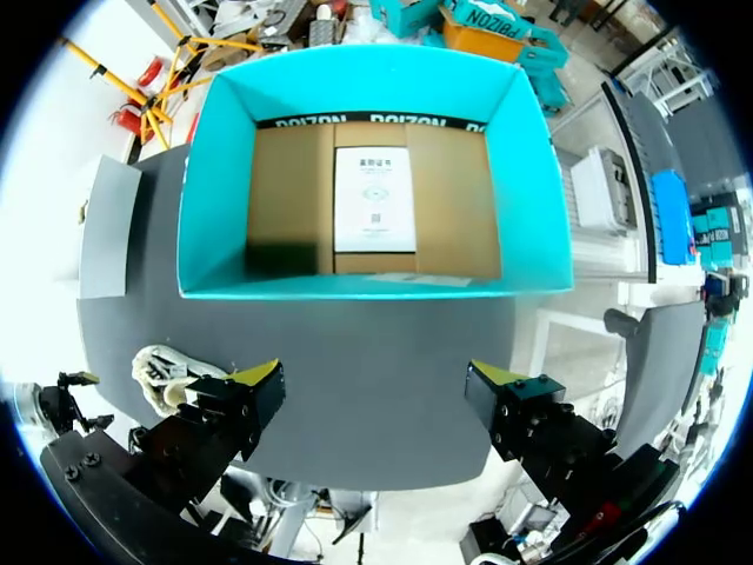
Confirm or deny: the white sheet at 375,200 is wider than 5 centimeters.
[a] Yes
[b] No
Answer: [a] Yes
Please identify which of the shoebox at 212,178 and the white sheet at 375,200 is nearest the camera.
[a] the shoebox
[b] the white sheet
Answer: [a] the shoebox
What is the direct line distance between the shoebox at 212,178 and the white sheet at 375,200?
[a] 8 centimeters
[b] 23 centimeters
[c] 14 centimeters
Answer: [b] 23 centimeters
